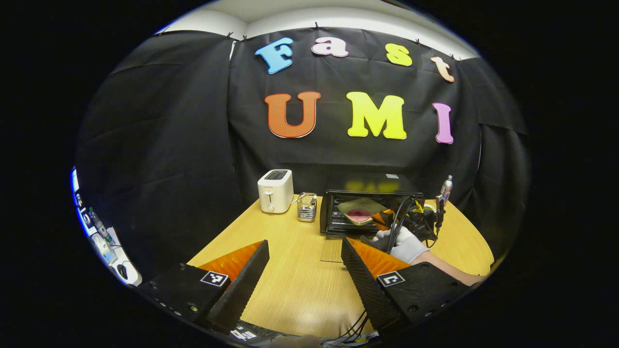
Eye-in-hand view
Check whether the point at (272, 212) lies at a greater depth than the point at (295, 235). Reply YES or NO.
YES
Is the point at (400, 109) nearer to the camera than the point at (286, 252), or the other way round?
The point at (286, 252)
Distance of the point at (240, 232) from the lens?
Around 49.3 cm
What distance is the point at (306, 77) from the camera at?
Around 69.0 cm
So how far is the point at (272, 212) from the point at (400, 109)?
Around 87.8 cm
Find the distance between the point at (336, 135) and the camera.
Around 75.8 cm
